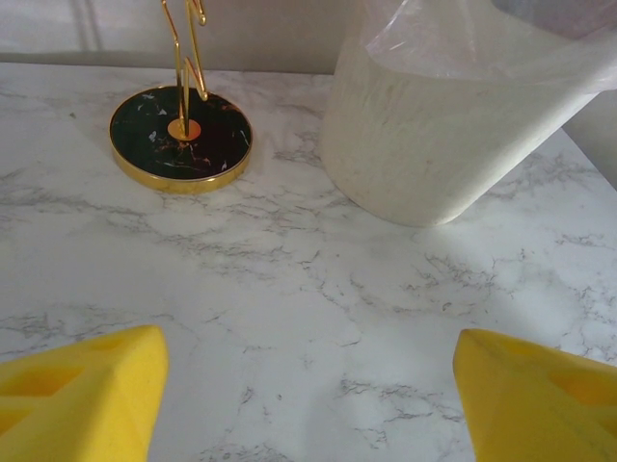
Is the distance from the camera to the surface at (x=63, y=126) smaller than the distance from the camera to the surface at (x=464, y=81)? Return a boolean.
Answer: False
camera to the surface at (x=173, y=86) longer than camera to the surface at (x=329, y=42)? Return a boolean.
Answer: False
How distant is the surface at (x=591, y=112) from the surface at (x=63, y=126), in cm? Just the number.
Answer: 83.9
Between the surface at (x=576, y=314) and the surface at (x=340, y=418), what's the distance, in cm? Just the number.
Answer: 31.9
